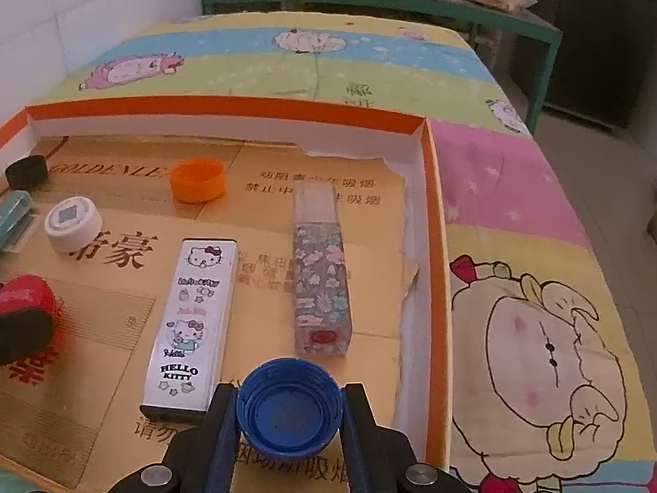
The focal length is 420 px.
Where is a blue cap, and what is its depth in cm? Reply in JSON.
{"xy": [291, 406], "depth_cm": 11.9}
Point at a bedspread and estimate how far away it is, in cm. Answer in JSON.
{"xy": [548, 397], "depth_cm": 14.1}
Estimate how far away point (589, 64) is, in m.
1.31
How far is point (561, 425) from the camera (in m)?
0.13
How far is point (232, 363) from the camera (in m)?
0.15
